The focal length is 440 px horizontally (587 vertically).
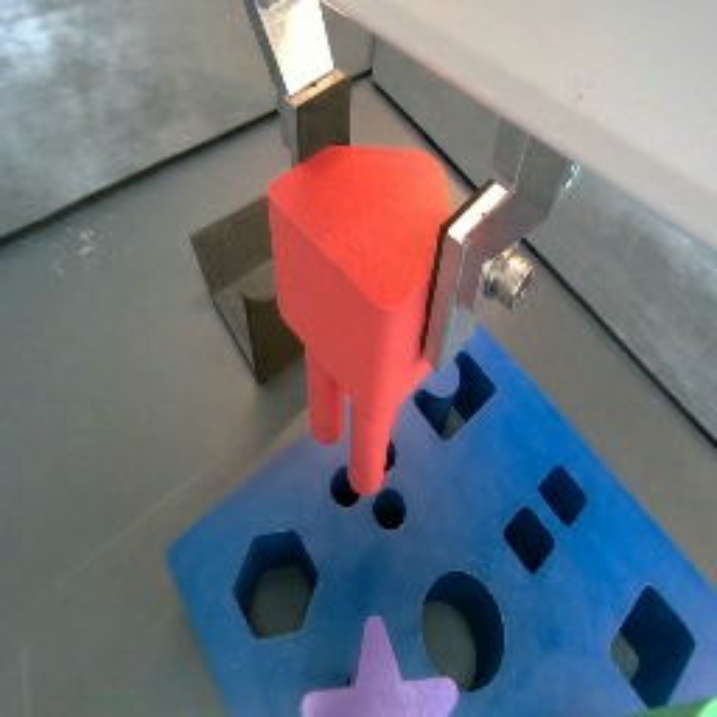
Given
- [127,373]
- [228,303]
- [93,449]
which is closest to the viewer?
[93,449]

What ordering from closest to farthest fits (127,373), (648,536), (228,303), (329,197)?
1. (329,197)
2. (648,536)
3. (127,373)
4. (228,303)

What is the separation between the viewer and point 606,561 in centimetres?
24.0

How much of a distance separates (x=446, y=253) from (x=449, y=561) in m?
0.166

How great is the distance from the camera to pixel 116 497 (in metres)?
0.294

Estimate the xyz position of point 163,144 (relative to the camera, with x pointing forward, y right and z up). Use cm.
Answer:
(43.6, -18.7, 16.3)

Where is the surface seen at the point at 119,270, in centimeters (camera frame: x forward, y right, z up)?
(38.3, -20.3, 6.0)

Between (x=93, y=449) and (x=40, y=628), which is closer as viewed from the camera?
(x=40, y=628)

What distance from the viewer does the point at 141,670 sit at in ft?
0.817

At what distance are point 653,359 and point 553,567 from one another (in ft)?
0.663

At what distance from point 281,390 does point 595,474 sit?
21.7cm

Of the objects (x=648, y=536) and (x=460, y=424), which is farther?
(x=460, y=424)

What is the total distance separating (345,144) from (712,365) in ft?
1.126

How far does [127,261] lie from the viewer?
0.387 metres

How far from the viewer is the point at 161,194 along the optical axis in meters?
0.429

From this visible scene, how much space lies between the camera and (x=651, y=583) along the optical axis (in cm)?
23.6

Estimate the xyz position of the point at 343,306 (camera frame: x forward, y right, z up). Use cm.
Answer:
(12.3, -0.2, 1.1)

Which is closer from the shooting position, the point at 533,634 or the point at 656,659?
the point at 533,634

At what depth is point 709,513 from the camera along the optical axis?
1.017ft

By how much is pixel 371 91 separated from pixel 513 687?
48.8 centimetres

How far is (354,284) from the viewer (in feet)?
0.381

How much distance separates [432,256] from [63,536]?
0.283m

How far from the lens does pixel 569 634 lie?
0.731 feet
